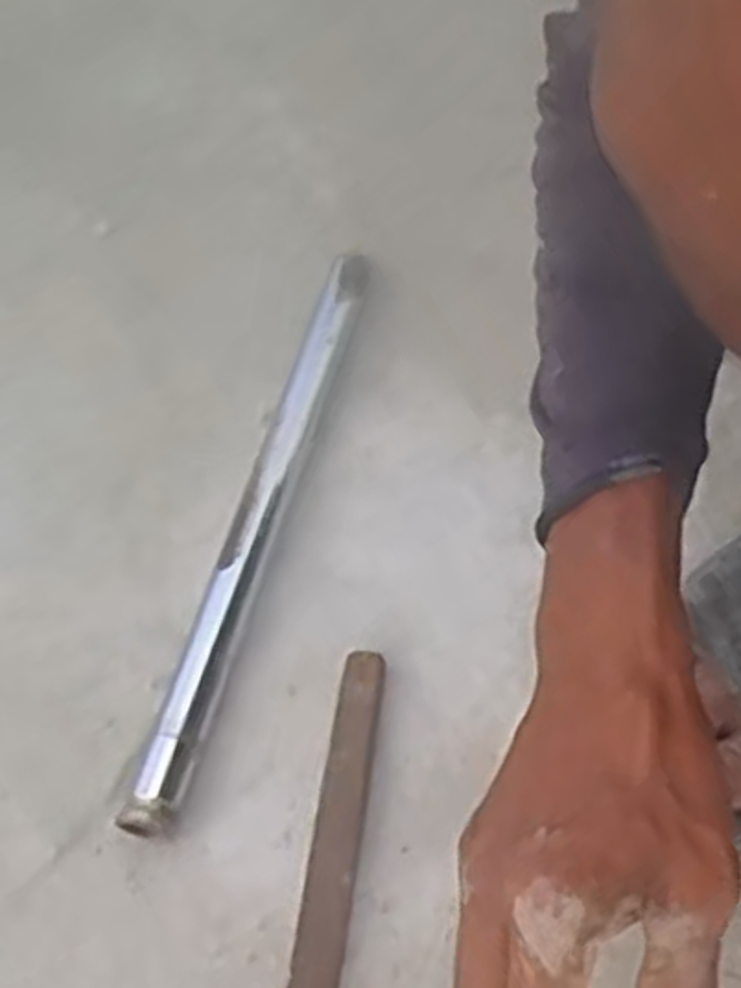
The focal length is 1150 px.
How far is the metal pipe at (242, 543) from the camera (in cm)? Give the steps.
Edge pixels: (364, 258), (138, 835)
Real size ≈ 32.8 cm
Size in the image = √((364 − 138)² + (835 − 258)²) = 620 px
Depth = focal length × real size ÷ size in the image = 1150 × 32.8 ÷ 620 = 60.8 cm
